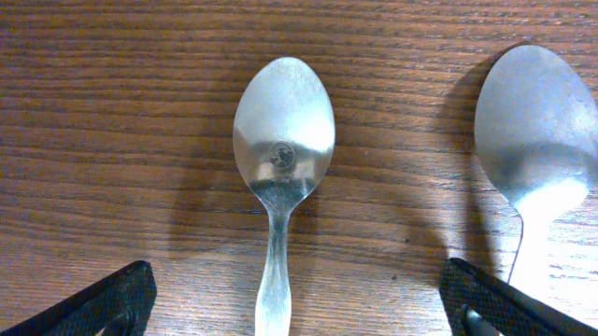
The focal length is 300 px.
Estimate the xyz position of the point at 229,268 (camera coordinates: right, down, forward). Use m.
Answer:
(-0.025, 0.035, 0.106)

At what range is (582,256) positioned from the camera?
0.308 ft

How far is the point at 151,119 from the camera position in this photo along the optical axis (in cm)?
9.8

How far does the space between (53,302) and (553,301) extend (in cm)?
17.9

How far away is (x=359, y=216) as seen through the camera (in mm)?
98

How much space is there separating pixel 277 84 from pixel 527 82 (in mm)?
67

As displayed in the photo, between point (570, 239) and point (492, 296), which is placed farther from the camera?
point (570, 239)

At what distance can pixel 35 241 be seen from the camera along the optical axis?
0.111m

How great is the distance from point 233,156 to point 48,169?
67 mm

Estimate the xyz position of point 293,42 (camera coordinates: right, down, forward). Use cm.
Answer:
(-0.2, -3.7, 9.0)

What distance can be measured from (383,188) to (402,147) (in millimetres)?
14

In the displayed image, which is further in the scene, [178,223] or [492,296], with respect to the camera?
[178,223]

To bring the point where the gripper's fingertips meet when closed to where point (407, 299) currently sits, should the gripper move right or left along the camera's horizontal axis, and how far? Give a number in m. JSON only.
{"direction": "right", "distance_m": 0.037}

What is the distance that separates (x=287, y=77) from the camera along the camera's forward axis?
86mm

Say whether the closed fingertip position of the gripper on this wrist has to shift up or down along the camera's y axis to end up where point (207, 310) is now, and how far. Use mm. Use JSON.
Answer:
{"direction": "down", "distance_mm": 18}

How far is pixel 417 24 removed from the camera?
0.085m

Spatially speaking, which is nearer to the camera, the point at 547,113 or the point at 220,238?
the point at 547,113

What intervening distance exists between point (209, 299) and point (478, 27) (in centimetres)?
12.2

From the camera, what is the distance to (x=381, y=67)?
88 millimetres

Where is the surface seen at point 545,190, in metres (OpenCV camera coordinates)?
(0.061, 0.006, 0.075)

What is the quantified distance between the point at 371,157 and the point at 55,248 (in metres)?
0.118

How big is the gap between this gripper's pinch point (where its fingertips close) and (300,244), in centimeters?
1.1

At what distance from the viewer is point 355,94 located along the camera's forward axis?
0.298 feet

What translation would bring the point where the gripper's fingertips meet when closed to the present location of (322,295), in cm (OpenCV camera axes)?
(0.9, 1.0, 0.9)

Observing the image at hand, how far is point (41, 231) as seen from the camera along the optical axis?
0.110 metres
